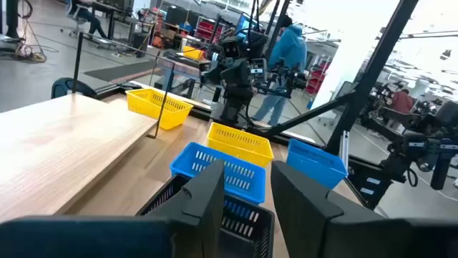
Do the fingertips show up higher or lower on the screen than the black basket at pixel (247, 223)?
higher

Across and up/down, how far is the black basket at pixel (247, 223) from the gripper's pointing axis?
right by 14 millimetres, down by 193 millimetres

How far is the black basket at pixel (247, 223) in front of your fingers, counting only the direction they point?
184 millimetres

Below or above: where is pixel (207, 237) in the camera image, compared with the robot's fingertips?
below

